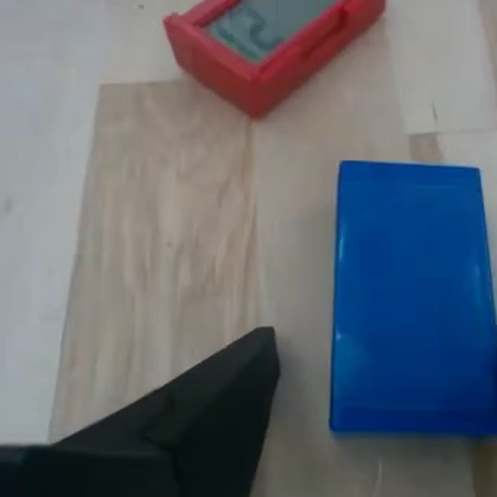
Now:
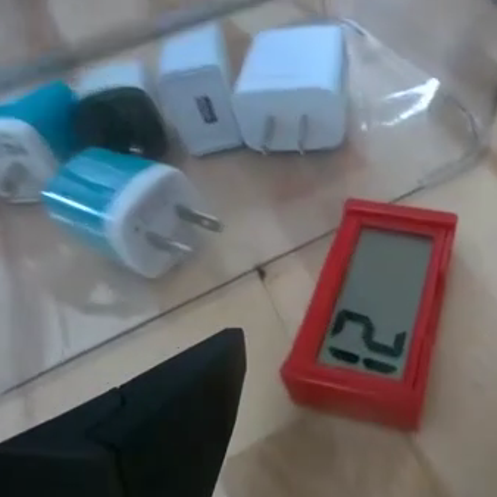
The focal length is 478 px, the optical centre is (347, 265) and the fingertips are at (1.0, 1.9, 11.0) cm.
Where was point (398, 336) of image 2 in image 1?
[276, 39]
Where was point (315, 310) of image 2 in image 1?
out of view
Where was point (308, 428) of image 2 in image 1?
[182, 88]
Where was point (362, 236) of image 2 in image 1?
out of view
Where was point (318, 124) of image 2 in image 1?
out of view
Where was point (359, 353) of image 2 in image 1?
[240, 38]
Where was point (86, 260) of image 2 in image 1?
out of view
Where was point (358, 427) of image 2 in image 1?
[219, 102]
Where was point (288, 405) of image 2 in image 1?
[177, 67]
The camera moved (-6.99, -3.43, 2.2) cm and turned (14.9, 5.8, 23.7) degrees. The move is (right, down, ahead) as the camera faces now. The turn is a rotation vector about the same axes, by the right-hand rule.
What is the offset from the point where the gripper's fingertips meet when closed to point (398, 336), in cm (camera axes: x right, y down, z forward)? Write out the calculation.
Same point in image 1: (276, 39)
Lens distortion: small
Without the rotation = (276, 39) rotated by (-14.9, -5.8, -23.7) degrees = (177, 224)
Shift in x = 177 - 398 = -221 px
Pixels from centre = 177 - 347 = -170 px
Depth = (focal length * move right - pixels from centre * move ahead) / shift = (478 * (-6.99) - (-170) * 2.2) / (-221) = (-3341.22 - (-374)) / (-221) = -2967.22 / (-221) = 13.4 cm
Right of the camera = (x - centre x) * depth / focal length = (398 - 347) * 13.4 / 478 = 1.4 cm
Down from the camera = (y - centre y) * depth / focal length = (336 - 265) * 13.4 / 478 = 2.0 cm
From the fingertips = (right, down, depth) - fingertips = (1.4, 2.0, 13.4) - (1.0, 1.9, 11.0) = (0.4, 0.1, 2.4) cm
Would closing now pinch that exact spot? no
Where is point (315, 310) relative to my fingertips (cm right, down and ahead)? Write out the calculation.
Same point in image 1: out of view, so can't triangulate
Estimated depth ≈ 14.3 cm
Right of the camera = (x - centre x) * depth / focal length = (315 - 347) * 14.3 / 478 = -1.0 cm
Down from the camera = (y - centre y) * depth / focal length = (310 - 265) * 14.3 / 478 = 1.3 cm
From the fingertips = (right, down, depth) - fingertips = (-1.0, 1.3, 14.3) - (1.0, 1.9, 11.0) = (-2.0, -0.6, 3.3) cm
Would closing now pinch that exact spot? no
